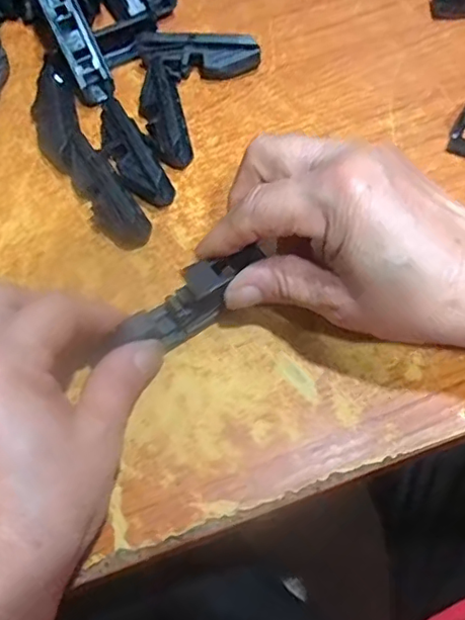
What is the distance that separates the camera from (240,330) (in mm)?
285

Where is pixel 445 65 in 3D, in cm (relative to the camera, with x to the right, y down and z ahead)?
(13.0, -15.0, 36.3)

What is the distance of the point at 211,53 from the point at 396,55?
4.57 inches

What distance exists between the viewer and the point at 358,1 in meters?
0.391

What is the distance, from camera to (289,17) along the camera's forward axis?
1.275 feet

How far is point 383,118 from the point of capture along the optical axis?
1.134 ft

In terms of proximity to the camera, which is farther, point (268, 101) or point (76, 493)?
point (268, 101)

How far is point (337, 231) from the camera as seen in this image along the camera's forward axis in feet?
0.726

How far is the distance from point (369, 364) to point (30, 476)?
159mm

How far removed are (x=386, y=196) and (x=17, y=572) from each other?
184mm

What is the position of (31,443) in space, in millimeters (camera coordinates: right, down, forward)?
(-70, 47, 200)

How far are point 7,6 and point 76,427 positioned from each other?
12.33 inches

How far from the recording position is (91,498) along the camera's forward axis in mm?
212

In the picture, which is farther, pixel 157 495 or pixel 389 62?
pixel 389 62

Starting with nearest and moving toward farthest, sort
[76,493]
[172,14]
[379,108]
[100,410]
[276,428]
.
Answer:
[76,493]
[100,410]
[276,428]
[379,108]
[172,14]

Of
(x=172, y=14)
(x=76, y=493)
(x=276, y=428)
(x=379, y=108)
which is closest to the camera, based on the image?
(x=76, y=493)

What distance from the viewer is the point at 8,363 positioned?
20.8cm

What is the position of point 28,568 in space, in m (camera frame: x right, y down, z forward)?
(-0.068, 0.087, 0.189)

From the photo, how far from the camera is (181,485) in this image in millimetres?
252

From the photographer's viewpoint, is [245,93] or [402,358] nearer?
[402,358]

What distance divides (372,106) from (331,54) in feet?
0.158

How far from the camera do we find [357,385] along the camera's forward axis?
270 millimetres

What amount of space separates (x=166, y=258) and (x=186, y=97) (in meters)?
0.115
